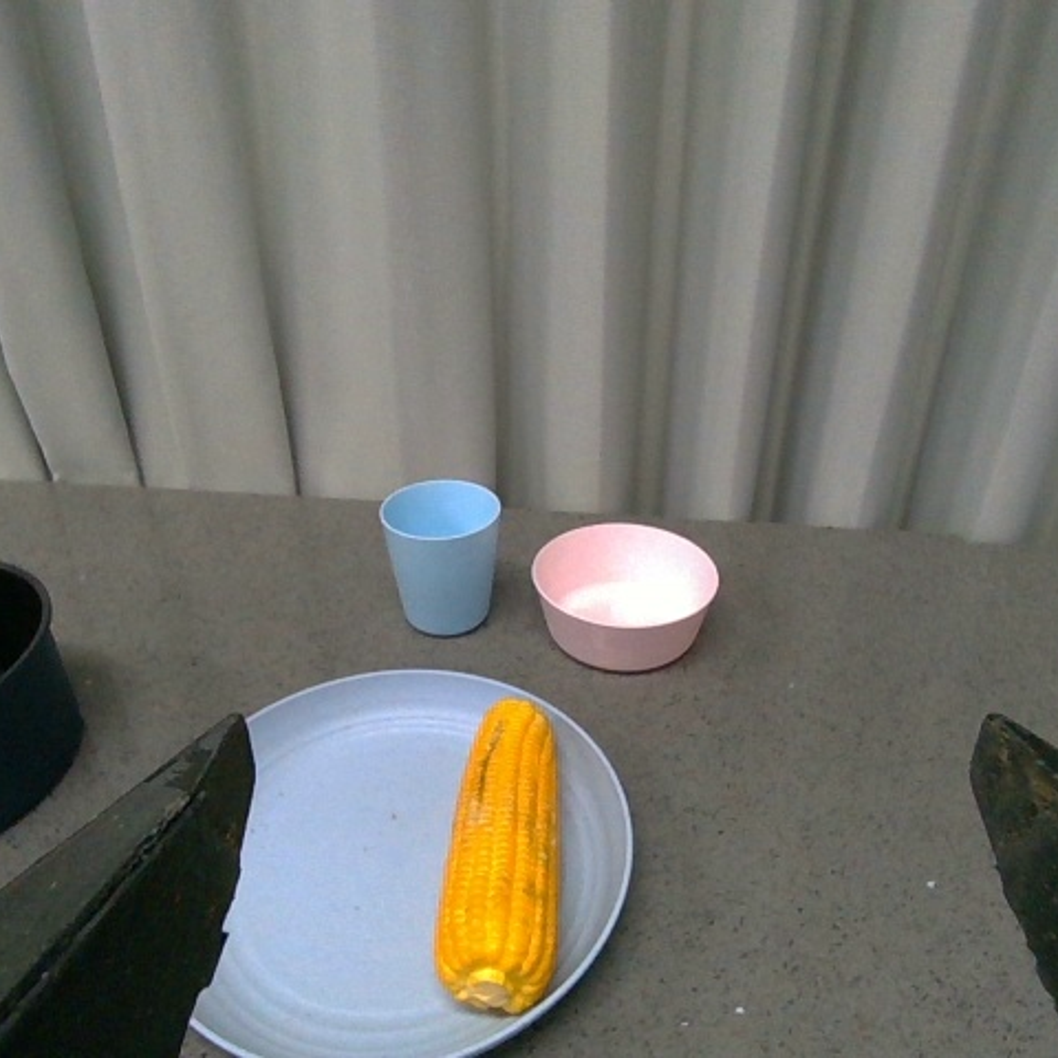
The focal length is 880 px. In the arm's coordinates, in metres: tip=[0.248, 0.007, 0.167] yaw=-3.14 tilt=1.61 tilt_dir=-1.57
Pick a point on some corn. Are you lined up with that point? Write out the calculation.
Corn: pixel (501, 902)
Going straight down, the gripper lands: below the image
Error right in the image ≈ -0.023 m
Error up in the image ≈ 0.162 m
Image right, in the arm's axes = (cos(yaw), sin(yaw)) = (cos(-3.14), sin(-3.14)) = (-1.000, -0.002)
Image up, in the arm's axes = (-sin(yaw), cos(yaw)) = (0.002, -1.000)
Move = error right * image right + error up * image up = -0.023 * (-1.000, -0.002) + 0.162 * (0.002, -1.000) = (0.023, -0.162) m
Goal = tip + move = (0.248, 0.007) + (0.023, -0.162) = (0.271, -0.155) m
Length of the move = sqrt(0.023^2 + (-0.162)^2) = 0.164 m
Lined up (within 0.02 m)? 0.164 >= 0.02, so no
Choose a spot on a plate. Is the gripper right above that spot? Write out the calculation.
Plate: pixel (325, 970)
Going straight down, the gripper lands: below the image
Error right in the image ≈ -0.099 m
Error up in the image ≈ 0.162 m
Image right, in the arm's axes = (cos(yaw), sin(yaw)) = (cos(-3.14), sin(-3.14)) = (-1.000, -0.002)
Image up, in the arm's axes = (-sin(yaw), cos(yaw)) = (0.002, -1.000)
Move = error right * image right + error up * image up = -0.099 * (-1.000, -0.002) + 0.162 * (0.002, -1.000) = (0.099, -0.162) m
Goal = tip + move = (0.248, 0.007) + (0.099, -0.162) = (0.347, -0.155) m
Length of the move = sqrt(0.099^2 + (-0.162)^2) = 0.190 m
Lined up (within 0.02 m)? 0.190 >= 0.02, so no
